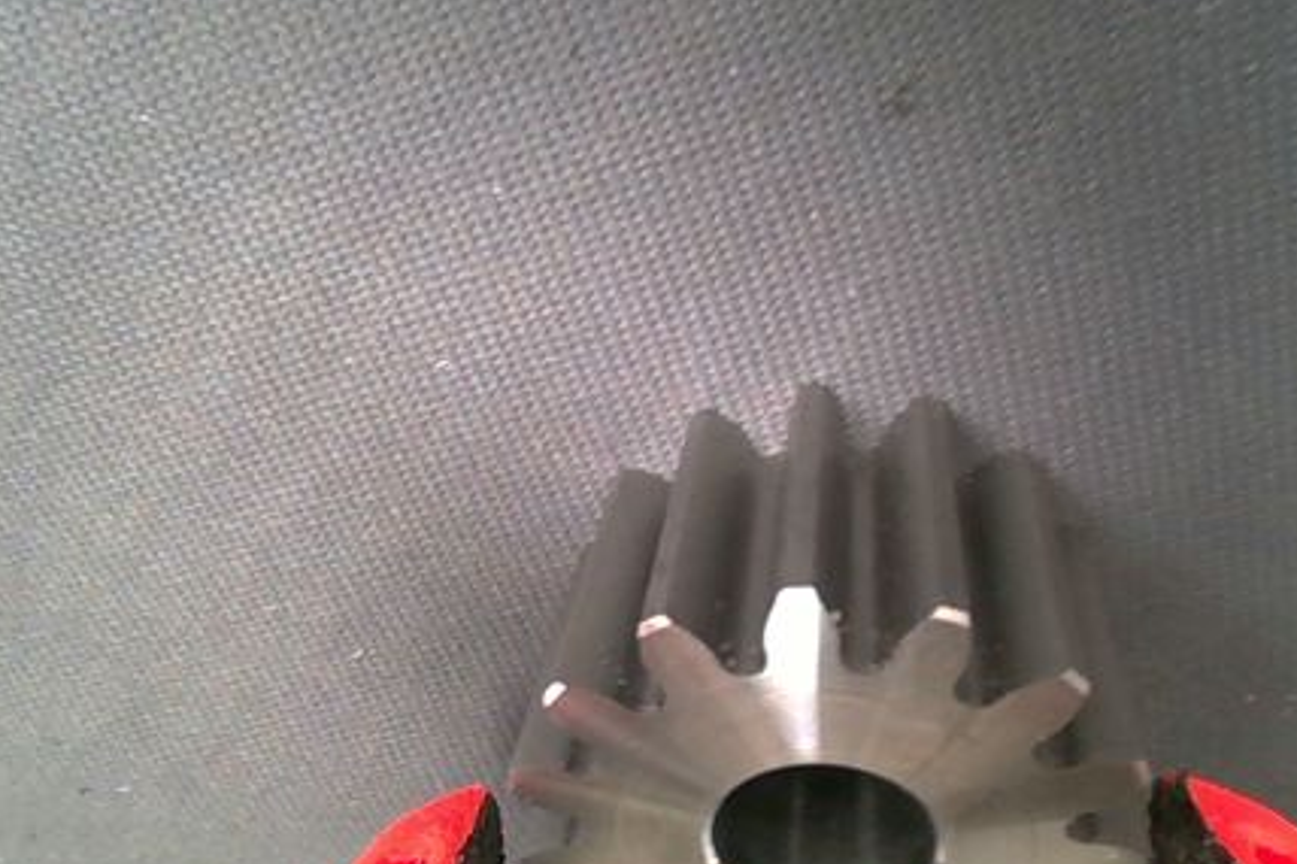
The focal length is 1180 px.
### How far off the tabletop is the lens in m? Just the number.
0.074

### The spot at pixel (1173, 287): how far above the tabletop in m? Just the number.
0.000

